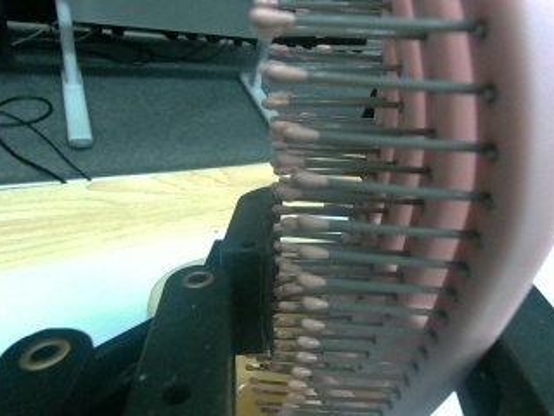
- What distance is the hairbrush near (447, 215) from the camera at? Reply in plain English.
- The camera is 5.7 cm from the hairbrush near (447, 215).
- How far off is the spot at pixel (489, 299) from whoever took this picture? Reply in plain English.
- I'd estimate 5.7 cm.
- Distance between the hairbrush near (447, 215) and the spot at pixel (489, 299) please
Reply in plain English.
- They're about 1.5 cm apart.
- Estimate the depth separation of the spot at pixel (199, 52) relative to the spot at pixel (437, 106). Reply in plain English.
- By about 184.1 cm.
